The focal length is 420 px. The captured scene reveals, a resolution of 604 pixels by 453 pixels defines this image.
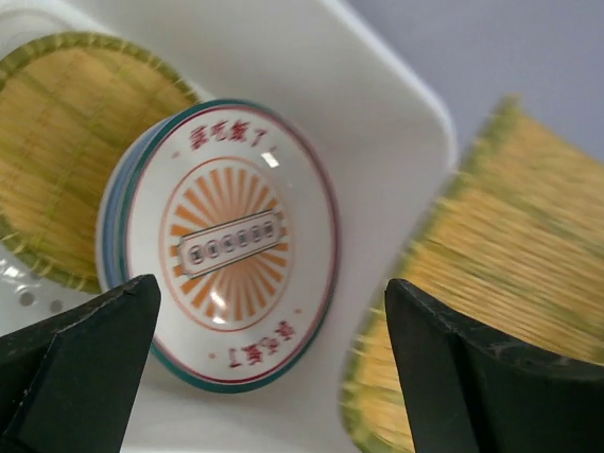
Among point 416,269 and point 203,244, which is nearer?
point 416,269

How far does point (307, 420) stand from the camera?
0.300 metres

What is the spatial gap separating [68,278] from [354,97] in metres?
0.243

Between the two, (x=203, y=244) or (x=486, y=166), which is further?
(x=203, y=244)

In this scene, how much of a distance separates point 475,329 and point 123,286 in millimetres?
100

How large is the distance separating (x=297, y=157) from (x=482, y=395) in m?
0.278

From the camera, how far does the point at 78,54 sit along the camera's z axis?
0.277 meters

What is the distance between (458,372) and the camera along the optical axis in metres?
0.088

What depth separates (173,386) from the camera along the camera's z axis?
296 millimetres

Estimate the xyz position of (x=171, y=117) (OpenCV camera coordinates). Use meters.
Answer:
(-0.081, -0.068, 0.257)

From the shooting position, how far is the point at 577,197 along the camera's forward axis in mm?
243

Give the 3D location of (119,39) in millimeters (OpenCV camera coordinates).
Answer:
(-130, -133, 293)

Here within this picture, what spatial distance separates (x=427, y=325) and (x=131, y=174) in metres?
0.191

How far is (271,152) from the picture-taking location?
0.326m

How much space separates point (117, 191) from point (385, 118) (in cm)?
21.7

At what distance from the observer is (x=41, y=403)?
0.078m

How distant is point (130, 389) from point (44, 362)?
4.8 centimetres

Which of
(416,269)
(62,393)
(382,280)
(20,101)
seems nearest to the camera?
(62,393)

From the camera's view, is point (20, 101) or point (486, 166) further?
point (20, 101)

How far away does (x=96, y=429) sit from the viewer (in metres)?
0.100

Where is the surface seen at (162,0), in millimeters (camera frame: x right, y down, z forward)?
(-86, -140, 257)

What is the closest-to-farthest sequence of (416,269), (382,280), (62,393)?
(62,393), (416,269), (382,280)

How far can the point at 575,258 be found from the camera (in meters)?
0.246
